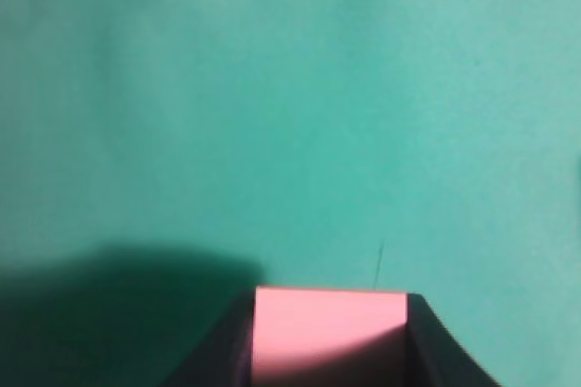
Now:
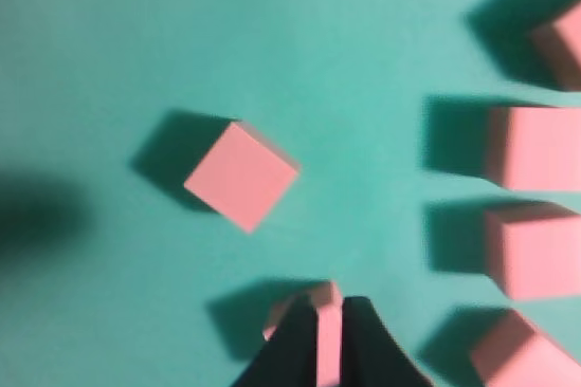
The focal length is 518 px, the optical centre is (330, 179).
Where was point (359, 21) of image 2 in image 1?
[486, 78]
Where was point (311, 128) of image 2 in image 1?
[436, 201]
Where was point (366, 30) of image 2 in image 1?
[495, 86]
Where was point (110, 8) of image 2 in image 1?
[220, 89]
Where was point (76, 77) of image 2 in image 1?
[183, 160]
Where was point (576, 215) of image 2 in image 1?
out of view
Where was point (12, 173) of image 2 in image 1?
[111, 266]
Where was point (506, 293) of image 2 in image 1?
out of view
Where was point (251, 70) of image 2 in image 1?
[364, 139]
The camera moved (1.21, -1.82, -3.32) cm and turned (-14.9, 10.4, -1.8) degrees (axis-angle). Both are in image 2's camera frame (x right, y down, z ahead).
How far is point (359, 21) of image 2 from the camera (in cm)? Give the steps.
Match in image 1: (486, 78)
Lens distortion: small
With the camera's turn undone = (486, 78) rotated by (14.9, -10.4, 1.8) degrees = (402, -62)
Shift in y = -62 - 21 = -83 px
Pixels from centre = -62 - 179 = -241 px
Depth = (focal length * move down - pixels from centre * move ahead) / shift = (518 * (-1.82) - (-241) * (-3.32)) / (-83) = (-942.76 - 800.12) / (-83) = -1742.88 / (-83) = 21.0 cm
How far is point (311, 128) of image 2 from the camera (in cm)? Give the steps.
Match in image 1: (436, 201)
Lens distortion: small
With the camera's turn undone = (436, 201) rotated by (14.9, -10.4, 1.8) degrees = (343, 67)
Shift in y = 67 - 128 = -61 px
Pixels from centre = 67 - 179 = -112 px
Depth = (focal length * move down - pixels from centre * move ahead) / shift = (518 * (-1.82) - (-112) * (-3.32)) / (-61) = (-942.76 - 371.84) / (-61) = -1314.6 / (-61) = 21.6 cm
